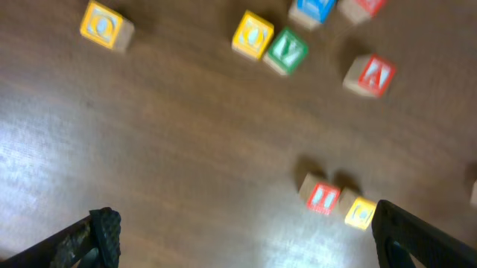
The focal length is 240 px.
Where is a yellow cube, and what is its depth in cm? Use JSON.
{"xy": [360, 215], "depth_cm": 27.1}
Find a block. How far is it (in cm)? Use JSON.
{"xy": [106, 28], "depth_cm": 21.7}
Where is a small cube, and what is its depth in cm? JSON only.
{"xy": [358, 10], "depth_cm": 23.4}
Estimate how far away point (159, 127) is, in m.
0.269
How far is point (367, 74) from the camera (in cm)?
23.8
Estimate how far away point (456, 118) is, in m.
0.285
